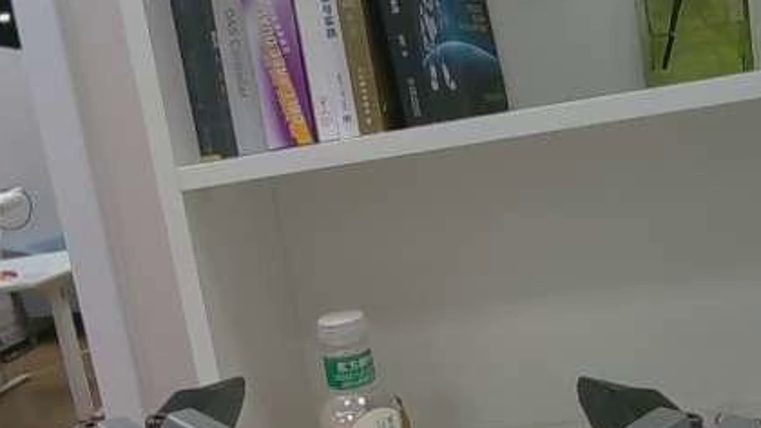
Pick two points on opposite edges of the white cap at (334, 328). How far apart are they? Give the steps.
Real span ≈ 4.0 cm
Edge pixels: (317, 328), (366, 328)
Span in the image = 366 - 317 = 49 px
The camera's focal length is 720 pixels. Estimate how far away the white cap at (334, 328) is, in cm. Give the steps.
Depth = focal length · real span / span in the image = 720 · 4.0 / 49 = 58.8 cm
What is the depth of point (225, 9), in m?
0.600
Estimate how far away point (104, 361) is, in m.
0.850
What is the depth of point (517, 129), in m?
0.498
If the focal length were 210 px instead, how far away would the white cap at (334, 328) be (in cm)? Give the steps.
Depth = focal length · real span / span in the image = 210 · 4.0 / 49 = 17.1 cm
